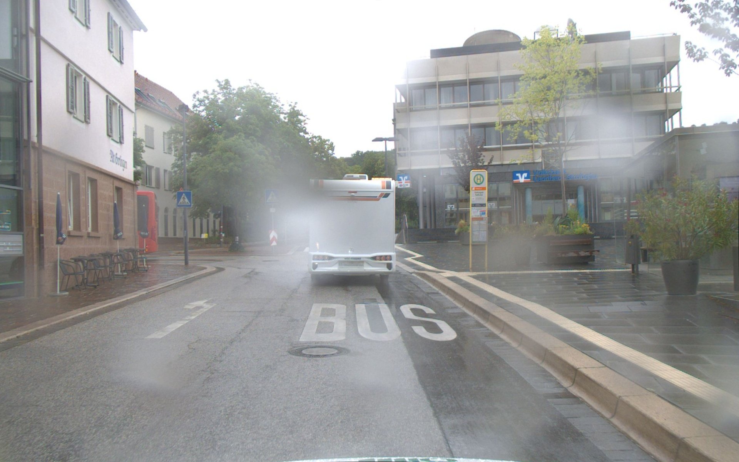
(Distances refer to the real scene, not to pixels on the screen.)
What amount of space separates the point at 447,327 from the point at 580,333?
2433 mm

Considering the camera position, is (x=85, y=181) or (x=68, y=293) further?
(x=85, y=181)

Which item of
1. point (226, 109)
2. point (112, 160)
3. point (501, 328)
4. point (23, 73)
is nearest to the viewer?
point (501, 328)

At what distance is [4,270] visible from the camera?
13755 millimetres

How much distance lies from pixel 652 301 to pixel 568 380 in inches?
168

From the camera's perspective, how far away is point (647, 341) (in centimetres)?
727

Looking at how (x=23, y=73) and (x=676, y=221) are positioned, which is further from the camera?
(x=23, y=73)

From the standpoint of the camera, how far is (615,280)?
13600 mm

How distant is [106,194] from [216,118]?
2848 centimetres

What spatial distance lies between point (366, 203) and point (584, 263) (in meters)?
7.97

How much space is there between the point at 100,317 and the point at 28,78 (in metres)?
6.30

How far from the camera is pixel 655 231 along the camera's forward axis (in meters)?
10.9

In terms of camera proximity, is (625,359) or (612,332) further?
(612,332)

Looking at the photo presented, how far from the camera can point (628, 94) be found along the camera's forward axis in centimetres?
4920

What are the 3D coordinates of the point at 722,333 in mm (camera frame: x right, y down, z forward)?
(4307, 1255, 7719)

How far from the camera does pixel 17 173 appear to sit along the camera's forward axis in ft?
45.1

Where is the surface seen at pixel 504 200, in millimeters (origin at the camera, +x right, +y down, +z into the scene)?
(9540, -1909, 46214)

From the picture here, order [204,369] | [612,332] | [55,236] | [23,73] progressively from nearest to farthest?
[204,369] → [612,332] → [23,73] → [55,236]

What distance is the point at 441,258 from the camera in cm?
2604

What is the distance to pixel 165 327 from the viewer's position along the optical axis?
9.60 meters

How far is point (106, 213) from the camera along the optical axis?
61.7 feet

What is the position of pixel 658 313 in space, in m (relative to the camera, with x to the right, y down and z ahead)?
(4.13, 1.20, 9.08)

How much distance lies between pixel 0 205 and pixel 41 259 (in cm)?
144
